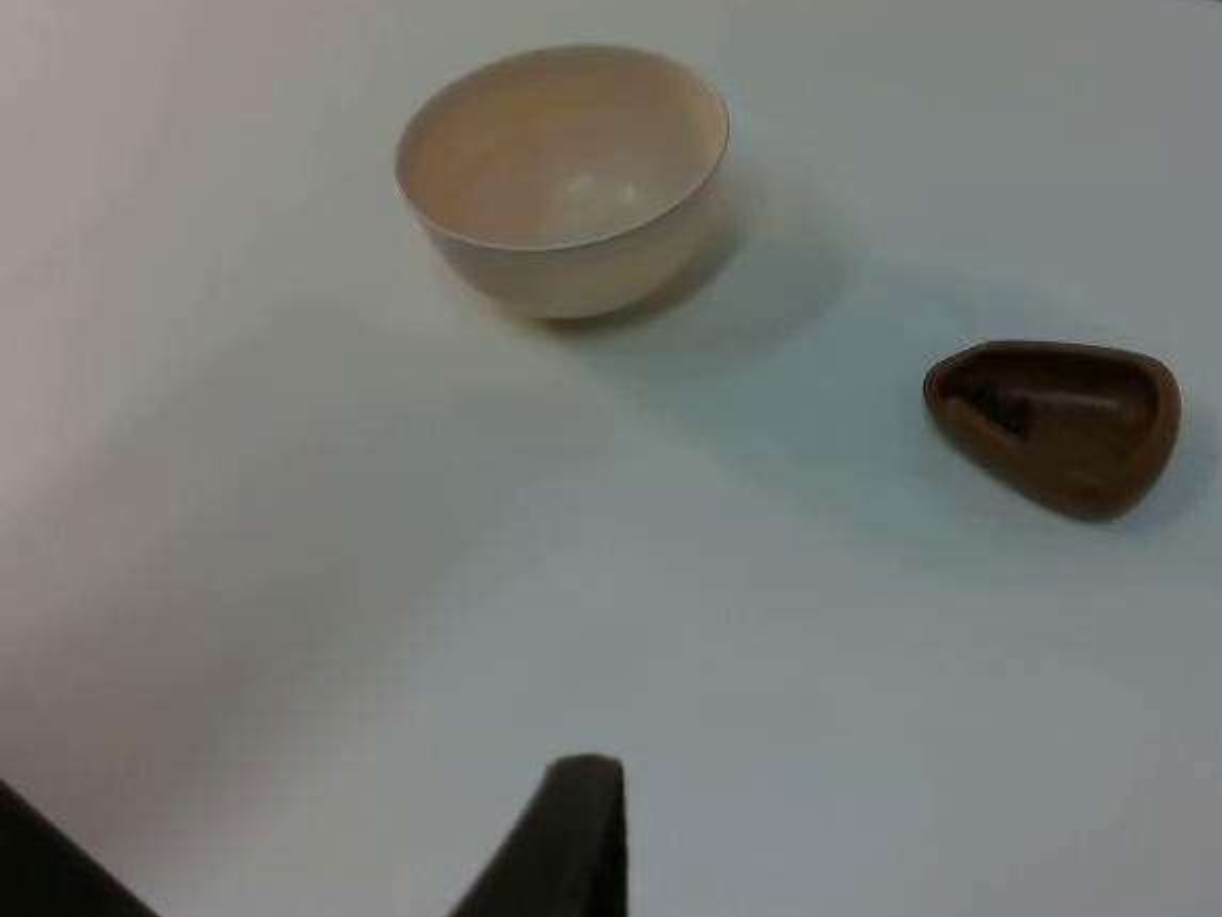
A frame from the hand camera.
<question>80 millimeters wide hole, the bowl located at (566, 175) pass or not
A. Yes B. No</question>
<answer>B.</answer>
<question>With the gripper opened to 170 millimeters, will the cup located at (1056, 423) fit between the fingers?
A. Yes B. No</question>
<answer>A.</answer>
<question>Of the cup located at (1056, 423) and the bowl located at (566, 175), which is a longer way from the camera?
A. the bowl B. the cup</question>
<answer>A.</answer>
